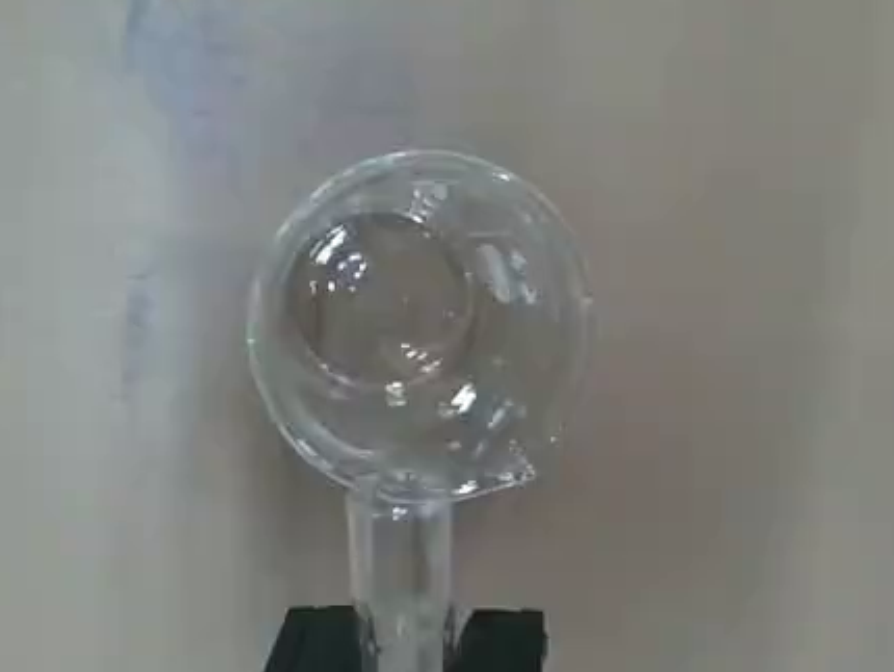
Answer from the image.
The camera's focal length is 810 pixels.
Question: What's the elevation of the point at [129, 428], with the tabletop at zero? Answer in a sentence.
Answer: Relative to the tabletop, the height of the point at [129, 428] is 0 mm.

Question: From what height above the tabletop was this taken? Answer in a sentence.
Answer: The lens's height over the tabletop is 270 mm.

